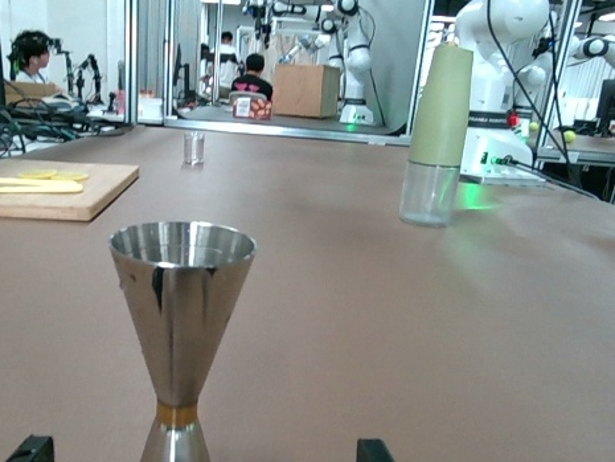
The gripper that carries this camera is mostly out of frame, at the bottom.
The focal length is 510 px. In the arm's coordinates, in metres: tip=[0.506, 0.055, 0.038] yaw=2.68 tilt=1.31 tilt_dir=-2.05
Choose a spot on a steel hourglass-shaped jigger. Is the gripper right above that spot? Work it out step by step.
Steel hourglass-shaped jigger: pixel (180, 269)
Spot straight below the gripper: (208, 448)
Offset right in the image ≈ -0.009 m
Offset up in the image ≈ 0.002 m
Image right, in the arm's axes = (cos(yaw), sin(yaw)) = (cos(2.68), sin(2.68)) = (-0.895, 0.445)
Image up, in the arm's axes = (-sin(yaw), cos(yaw)) = (-0.445, -0.895)
Move = offset right × image right + offset up × image up = -0.009 × (-0.895, 0.445) + 0.002 × (-0.445, -0.895) = (0.007, -0.006) m
New position = tip + move = (0.506, 0.055) + (0.007, -0.006) = (0.513, 0.049) m
Distance to move = √(0.007² + (-0.006)²) = 0.009 m
Lined up (within 0.02 m)? 0.009 < 0.02, so yes
